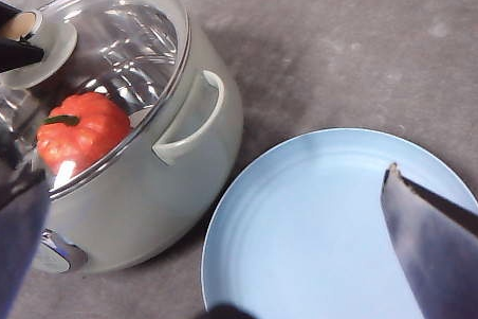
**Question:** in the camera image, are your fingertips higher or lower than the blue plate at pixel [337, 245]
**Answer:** The fingertips are higher in the camera image.

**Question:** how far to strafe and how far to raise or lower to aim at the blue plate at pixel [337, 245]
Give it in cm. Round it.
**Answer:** That's 9 cm to the right and 16 cm down.

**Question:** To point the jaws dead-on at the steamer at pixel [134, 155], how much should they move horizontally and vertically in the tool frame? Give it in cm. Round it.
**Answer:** The alignment correction needed for the steamer at pixel [134, 155] in the gripper's frame is 6 cm to the left and 8 cm down.

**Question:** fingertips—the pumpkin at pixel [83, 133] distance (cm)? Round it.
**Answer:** Close to 28 cm.

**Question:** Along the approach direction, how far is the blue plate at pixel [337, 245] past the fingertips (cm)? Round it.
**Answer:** Estimated 17 cm.

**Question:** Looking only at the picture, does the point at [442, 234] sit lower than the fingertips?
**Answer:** Yes.

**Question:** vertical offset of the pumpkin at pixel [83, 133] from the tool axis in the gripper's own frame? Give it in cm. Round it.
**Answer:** In the gripper frame, the vertical correction needed to align with the pumpkin at pixel [83, 133] is 10 cm down.

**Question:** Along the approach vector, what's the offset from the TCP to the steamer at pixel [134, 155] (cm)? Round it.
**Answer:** Roughly 17 cm.

